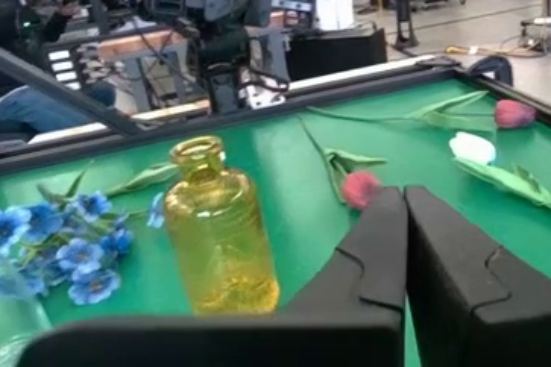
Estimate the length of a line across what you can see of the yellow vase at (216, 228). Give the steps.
Real size ≈ 4.6 cm
Endpoints: (172, 240), (259, 218)
Size in the image = √((259 − 172)² + (240 − 218)²) = 90 px
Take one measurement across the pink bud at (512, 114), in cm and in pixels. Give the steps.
Real size ≈ 4.6 cm
Endpoints: (495, 114), (535, 114)
Size in the image = 535 − 495 = 40 px
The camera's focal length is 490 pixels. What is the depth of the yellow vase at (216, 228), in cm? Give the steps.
Depth = focal length × real size ÷ size in the image = 490 × 4.6 ÷ 90 = 25.0 cm
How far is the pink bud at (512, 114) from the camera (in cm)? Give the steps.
Depth = focal length × real size ÷ size in the image = 490 × 4.6 ÷ 40 = 56.4 cm
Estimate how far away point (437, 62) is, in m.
0.845
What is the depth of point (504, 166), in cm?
48.7
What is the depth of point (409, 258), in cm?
8.4
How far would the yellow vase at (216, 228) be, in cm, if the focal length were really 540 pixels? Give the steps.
Depth = focal length × real size ÷ size in the image = 540 × 4.6 ÷ 90 = 27.6 cm
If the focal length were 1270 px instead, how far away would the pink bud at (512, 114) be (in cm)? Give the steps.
Depth = focal length × real size ÷ size in the image = 1270 × 4.6 ÷ 40 = 146.1 cm
